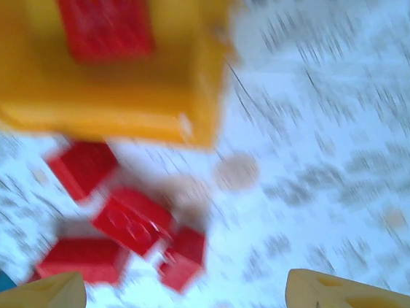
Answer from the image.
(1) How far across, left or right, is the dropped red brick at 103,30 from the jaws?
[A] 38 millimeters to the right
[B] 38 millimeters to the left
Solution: [B] 38 millimeters to the left
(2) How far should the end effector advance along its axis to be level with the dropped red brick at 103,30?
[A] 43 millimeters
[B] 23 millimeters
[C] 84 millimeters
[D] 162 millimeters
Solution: [C] 84 millimeters
